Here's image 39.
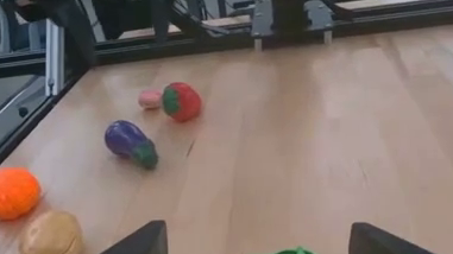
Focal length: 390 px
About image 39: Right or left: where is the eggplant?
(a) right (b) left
b
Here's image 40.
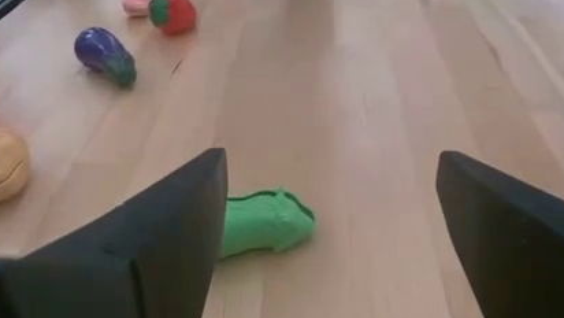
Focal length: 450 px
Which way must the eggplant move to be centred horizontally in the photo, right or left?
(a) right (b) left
a
